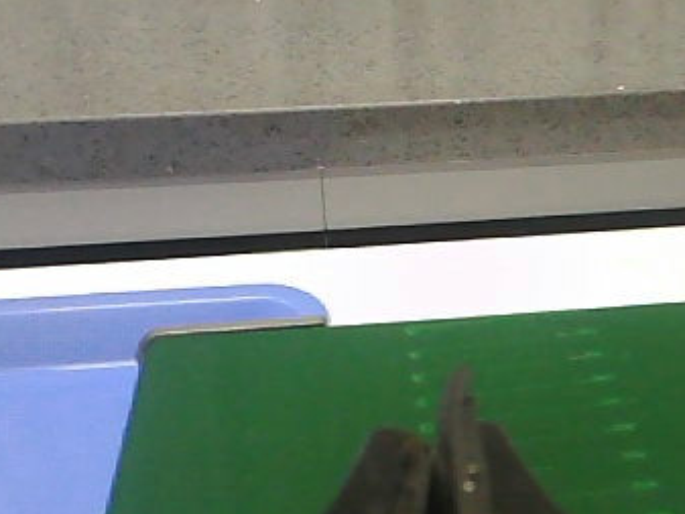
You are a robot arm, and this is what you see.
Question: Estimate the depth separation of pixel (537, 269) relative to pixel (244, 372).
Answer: 0.168m

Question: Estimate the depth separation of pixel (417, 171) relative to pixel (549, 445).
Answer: 0.230m

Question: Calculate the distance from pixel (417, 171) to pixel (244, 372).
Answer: 0.225m

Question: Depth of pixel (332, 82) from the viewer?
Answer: 0.596m

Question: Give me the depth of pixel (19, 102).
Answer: 0.588m

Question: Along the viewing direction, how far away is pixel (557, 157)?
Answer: 0.588m

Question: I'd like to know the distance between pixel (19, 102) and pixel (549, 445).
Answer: 0.377m

